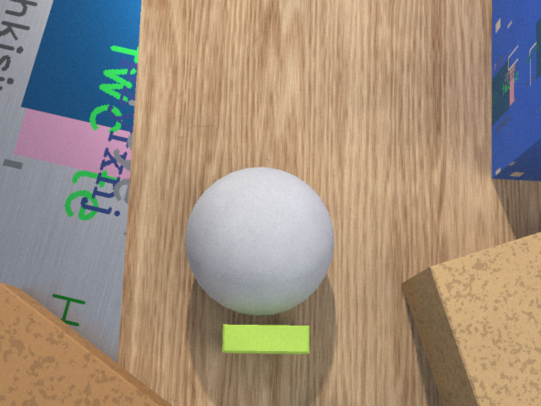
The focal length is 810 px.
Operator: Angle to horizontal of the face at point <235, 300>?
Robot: 64 deg
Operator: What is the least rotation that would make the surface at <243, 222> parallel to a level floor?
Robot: 10 deg
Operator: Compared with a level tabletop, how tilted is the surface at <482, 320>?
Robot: 0 deg
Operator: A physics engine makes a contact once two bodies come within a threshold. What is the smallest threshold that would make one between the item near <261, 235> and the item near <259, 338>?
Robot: 5 millimetres
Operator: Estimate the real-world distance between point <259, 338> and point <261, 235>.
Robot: 44 millimetres
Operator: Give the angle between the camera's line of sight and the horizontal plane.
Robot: 79 deg
